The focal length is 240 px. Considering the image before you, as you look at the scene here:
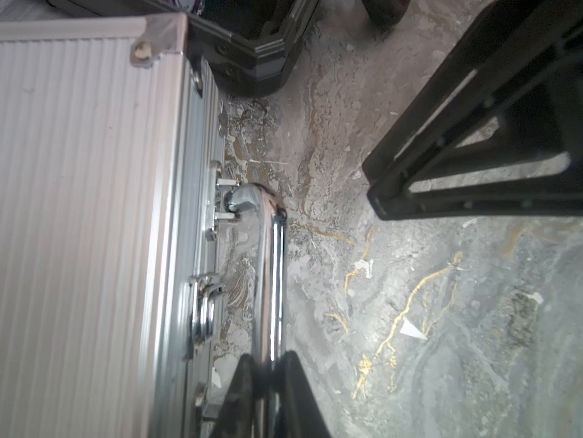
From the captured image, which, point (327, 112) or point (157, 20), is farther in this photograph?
point (327, 112)

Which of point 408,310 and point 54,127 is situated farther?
point 408,310

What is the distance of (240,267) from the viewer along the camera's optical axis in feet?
0.521

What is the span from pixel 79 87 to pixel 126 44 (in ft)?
0.073

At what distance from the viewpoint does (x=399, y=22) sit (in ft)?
0.676

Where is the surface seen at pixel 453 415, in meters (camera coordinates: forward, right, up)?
(0.166, 0.104, -0.119)

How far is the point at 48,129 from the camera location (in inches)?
3.21

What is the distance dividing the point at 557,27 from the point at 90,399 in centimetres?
16.3

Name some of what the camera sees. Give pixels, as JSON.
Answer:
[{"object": "latch", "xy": [204, 307]}]

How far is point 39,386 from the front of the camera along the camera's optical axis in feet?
0.223

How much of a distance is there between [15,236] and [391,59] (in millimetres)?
244

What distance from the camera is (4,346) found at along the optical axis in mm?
70

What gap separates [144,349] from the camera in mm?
71

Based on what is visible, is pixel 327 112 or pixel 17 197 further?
pixel 327 112

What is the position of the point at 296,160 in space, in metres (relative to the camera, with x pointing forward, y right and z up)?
(0.176, 0.003, 0.039)

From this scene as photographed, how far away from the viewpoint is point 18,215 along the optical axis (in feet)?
0.254

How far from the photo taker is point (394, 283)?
17.4 centimetres

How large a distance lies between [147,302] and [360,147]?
0.539ft
